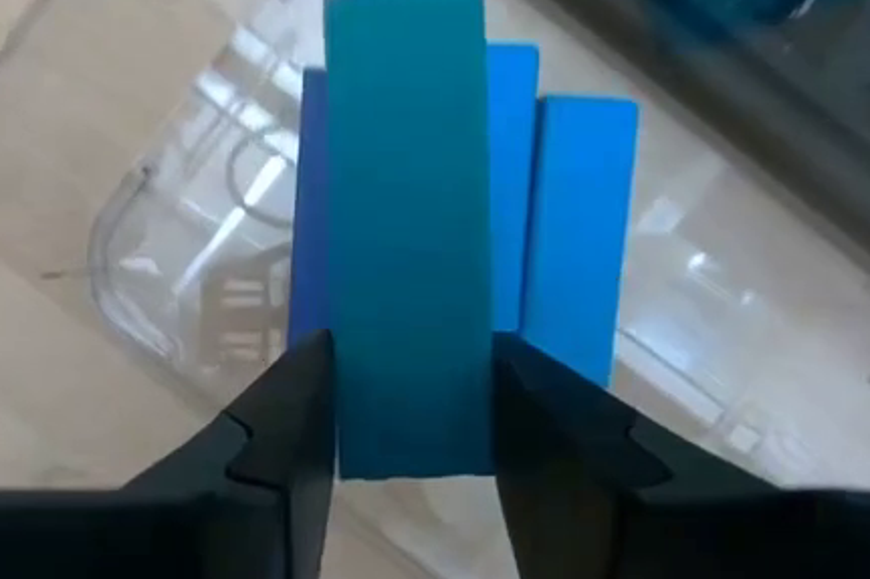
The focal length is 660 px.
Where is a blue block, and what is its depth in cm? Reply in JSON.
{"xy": [590, 126], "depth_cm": 16.5}
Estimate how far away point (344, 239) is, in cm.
9.5
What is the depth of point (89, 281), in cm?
18.8
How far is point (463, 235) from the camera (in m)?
0.095
